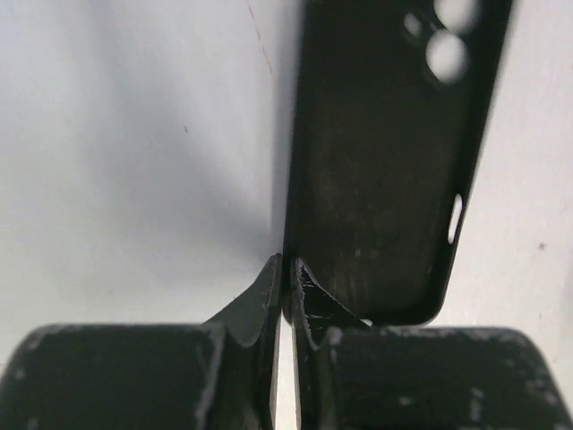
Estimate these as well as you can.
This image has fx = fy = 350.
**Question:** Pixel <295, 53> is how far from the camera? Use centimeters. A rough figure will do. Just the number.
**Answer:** 13

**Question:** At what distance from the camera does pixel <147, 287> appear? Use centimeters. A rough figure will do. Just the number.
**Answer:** 15

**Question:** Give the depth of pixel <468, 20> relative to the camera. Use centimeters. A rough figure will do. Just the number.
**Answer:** 13

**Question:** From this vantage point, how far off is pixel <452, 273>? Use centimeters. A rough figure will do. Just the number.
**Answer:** 18

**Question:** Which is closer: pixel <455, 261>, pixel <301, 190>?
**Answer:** pixel <301, 190>

